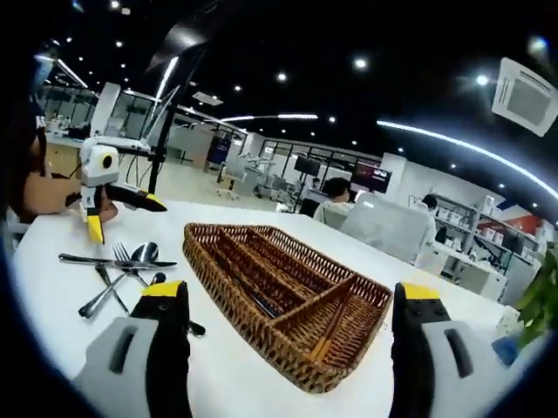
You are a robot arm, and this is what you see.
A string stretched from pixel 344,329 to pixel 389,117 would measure 13.1 feet.
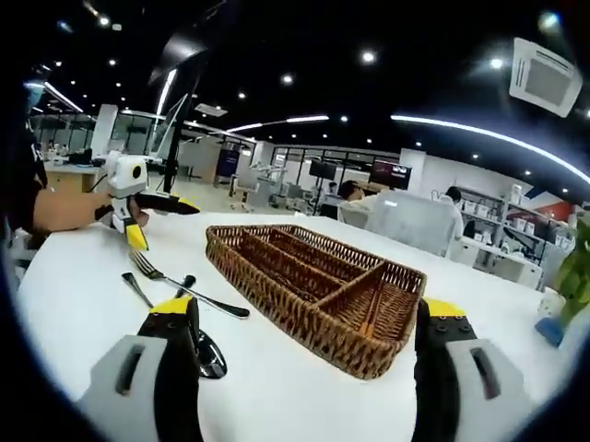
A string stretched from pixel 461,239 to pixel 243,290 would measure 8.7 feet.
